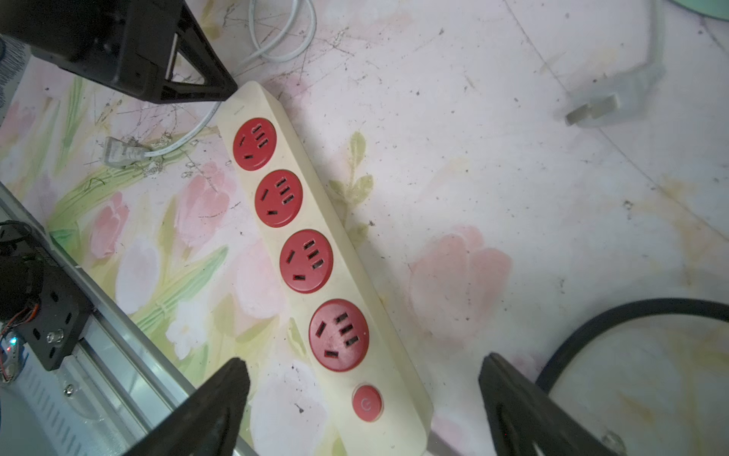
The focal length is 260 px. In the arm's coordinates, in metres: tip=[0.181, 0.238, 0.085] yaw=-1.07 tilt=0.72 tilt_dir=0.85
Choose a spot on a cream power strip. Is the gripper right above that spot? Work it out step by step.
Cream power strip: at (378, 401)
Going straight down, the gripper lands at: (387, 339)
Offset right in the picture ≈ -0.006 m
Offset up in the picture ≈ -0.029 m
Picture right, in the arm's axes = (cos(yaw), sin(yaw)) = (cos(-1.07), sin(-1.07)) = (0.480, -0.877)
Picture up, in the arm's axes = (-sin(yaw), cos(yaw)) = (0.877, 0.480)
Move = offset right × picture right + offset up × picture up = -0.006 × (0.480, -0.877) + (-0.029) × (0.877, 0.480) = (-0.028, -0.009) m
Goal = tip + move = (0.181, 0.238) + (-0.028, -0.009) = (0.153, 0.229) m
Length of the move = √((-0.028)² + (-0.009)²) = 0.029 m
Lined up (within 0.02 m)? 0.029 ≥ 0.02, so no
